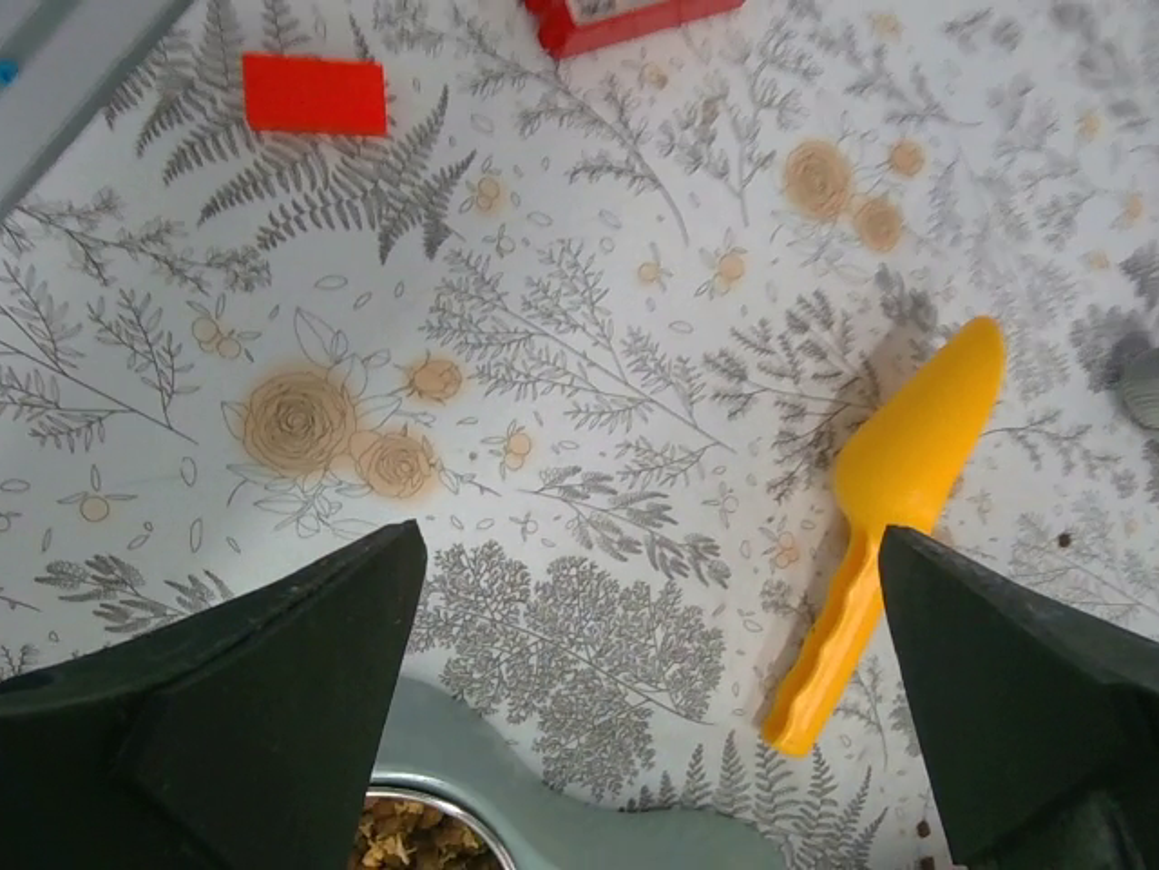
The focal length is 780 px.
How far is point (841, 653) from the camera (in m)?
0.372
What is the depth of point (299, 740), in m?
0.099
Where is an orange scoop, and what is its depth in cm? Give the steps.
Position in the image: (902, 454)
Edges: (762, 726), (975, 319)
Span in the image = √((975 - 762)² + (726 - 319)²) = 459 px
Physical span ≈ 22.3 cm
Distance = focal length × physical span / span in the image = 780 × 22.3 / 459 = 37.9 cm
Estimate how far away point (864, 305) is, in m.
0.400
